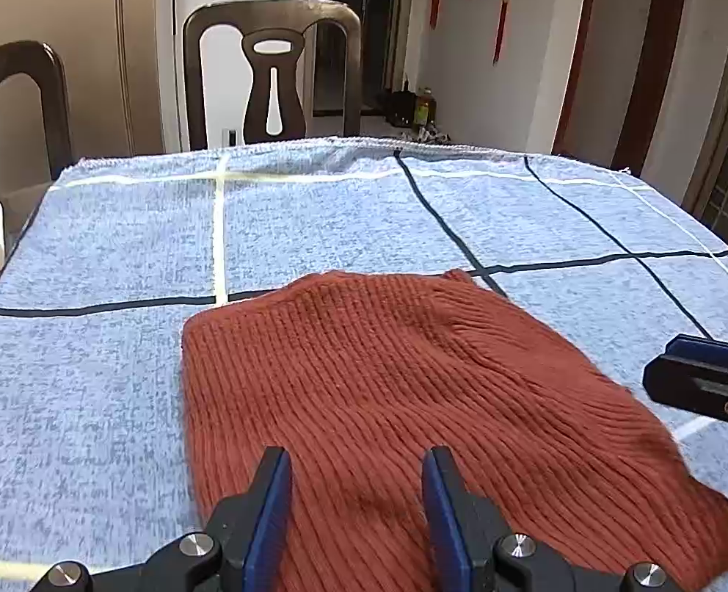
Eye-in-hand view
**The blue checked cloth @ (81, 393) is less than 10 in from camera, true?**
yes

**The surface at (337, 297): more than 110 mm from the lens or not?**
yes

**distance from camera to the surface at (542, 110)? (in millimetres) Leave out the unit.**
2128

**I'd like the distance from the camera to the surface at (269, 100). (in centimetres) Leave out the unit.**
93.7

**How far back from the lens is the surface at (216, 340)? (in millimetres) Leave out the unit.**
193

